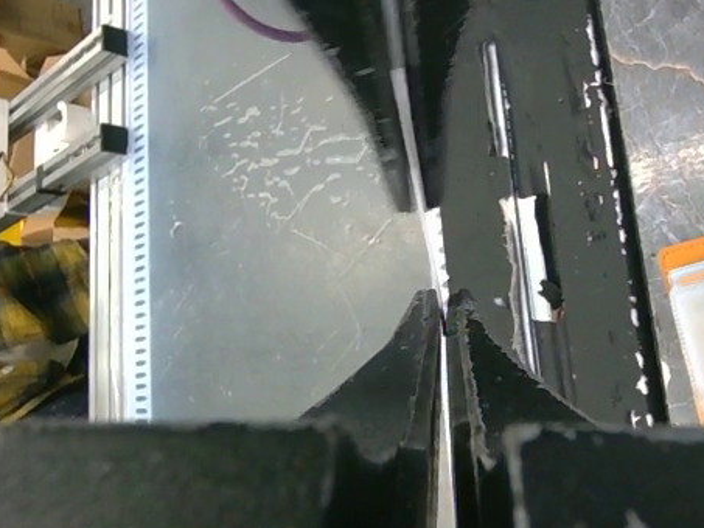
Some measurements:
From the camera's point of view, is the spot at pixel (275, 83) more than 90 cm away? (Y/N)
N

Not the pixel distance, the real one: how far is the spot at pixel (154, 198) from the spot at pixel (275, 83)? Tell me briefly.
Looks like 19.4 cm.

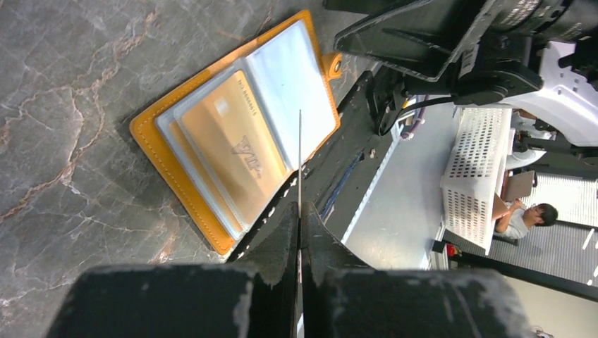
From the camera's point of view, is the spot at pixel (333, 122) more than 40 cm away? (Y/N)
N

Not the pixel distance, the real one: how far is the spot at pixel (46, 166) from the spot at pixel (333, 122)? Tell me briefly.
Looks like 20.3 cm.

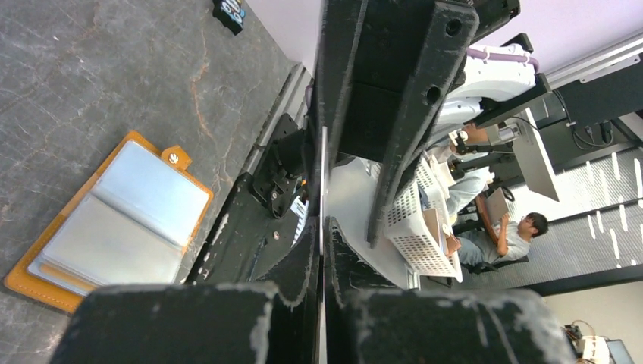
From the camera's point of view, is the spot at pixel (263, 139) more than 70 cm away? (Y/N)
N

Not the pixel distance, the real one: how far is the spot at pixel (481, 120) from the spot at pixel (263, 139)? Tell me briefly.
Looks like 33.8 cm.

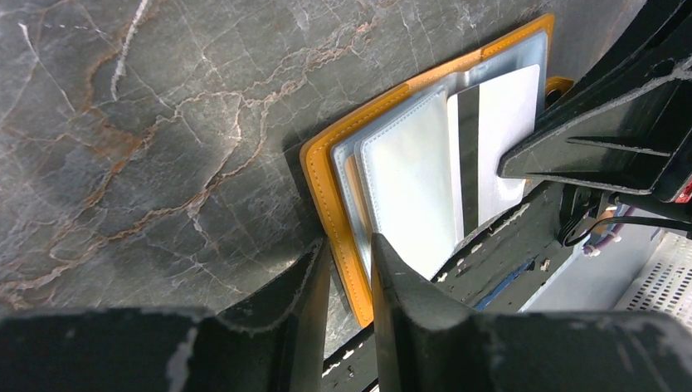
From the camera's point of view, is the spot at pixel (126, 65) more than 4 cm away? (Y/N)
Y

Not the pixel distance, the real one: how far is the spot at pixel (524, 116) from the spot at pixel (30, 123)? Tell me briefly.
Looks like 19.5 cm.

